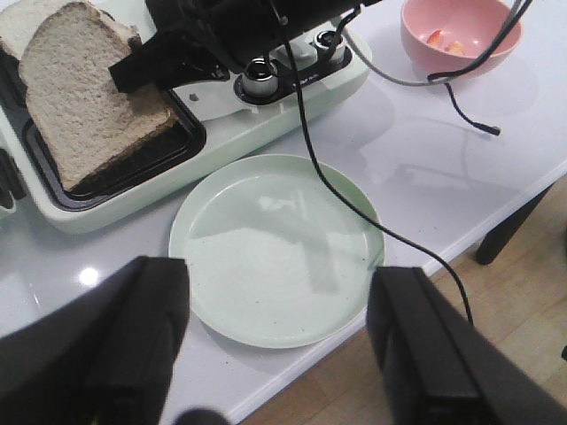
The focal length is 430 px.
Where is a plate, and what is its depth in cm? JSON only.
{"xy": [282, 260], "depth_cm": 37.9}
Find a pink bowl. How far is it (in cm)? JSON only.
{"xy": [471, 22], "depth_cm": 53.5}
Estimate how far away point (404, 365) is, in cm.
8.3
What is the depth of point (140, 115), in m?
0.341
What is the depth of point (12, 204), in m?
0.312
